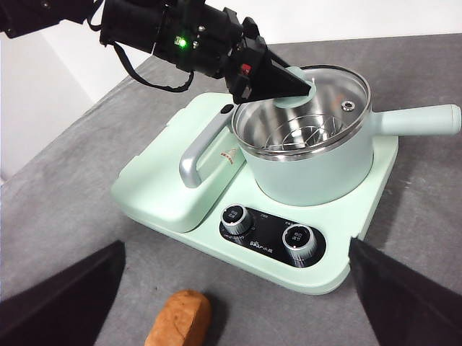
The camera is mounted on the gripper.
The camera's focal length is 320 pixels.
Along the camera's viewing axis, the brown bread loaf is 35 centimetres out.
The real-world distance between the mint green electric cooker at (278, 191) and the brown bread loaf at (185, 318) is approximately 17 centimetres.
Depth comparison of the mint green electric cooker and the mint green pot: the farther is the mint green electric cooker.
